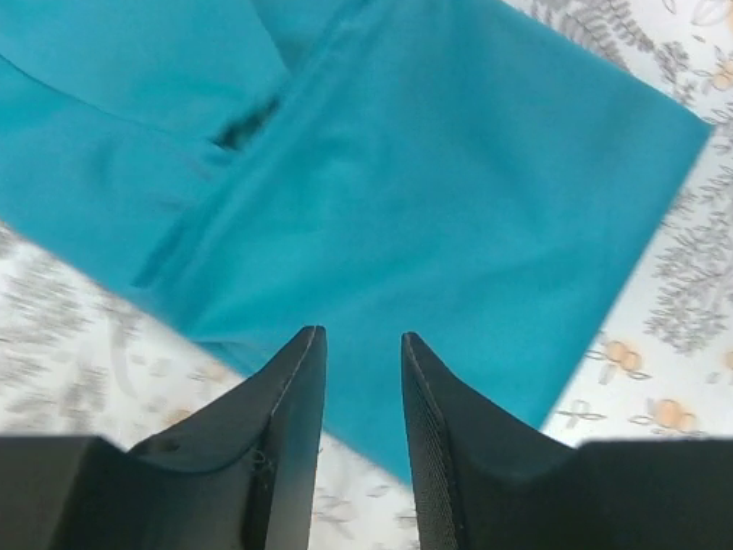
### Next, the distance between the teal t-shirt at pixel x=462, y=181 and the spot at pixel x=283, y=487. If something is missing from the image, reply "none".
Around 8.1 inches.

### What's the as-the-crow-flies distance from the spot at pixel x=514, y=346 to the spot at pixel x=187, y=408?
That's roughly 5.9 inches.

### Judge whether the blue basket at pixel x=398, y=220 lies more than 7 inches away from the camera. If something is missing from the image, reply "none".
none

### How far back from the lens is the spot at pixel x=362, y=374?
Close to 9.9 inches.

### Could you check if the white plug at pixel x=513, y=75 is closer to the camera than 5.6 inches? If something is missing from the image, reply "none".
none

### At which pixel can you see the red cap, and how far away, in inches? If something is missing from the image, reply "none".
none

